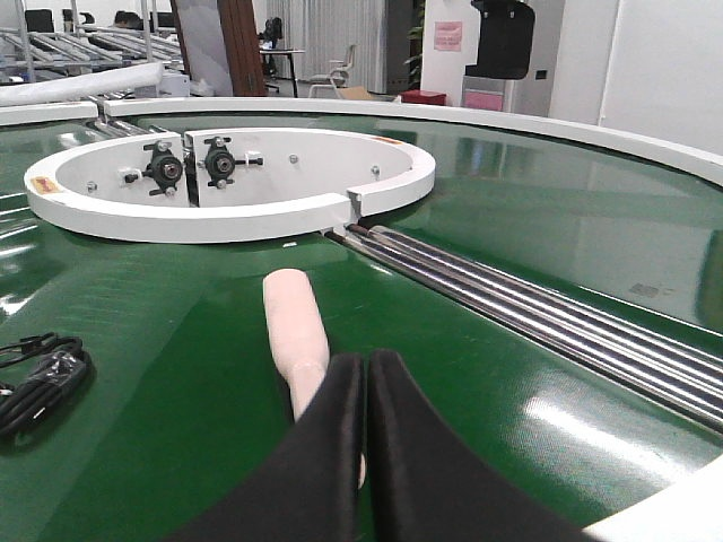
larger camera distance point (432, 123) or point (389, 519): Point (432, 123)
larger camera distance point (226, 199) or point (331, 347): Point (226, 199)
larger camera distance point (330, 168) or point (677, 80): Point (677, 80)
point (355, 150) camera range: 114.6cm
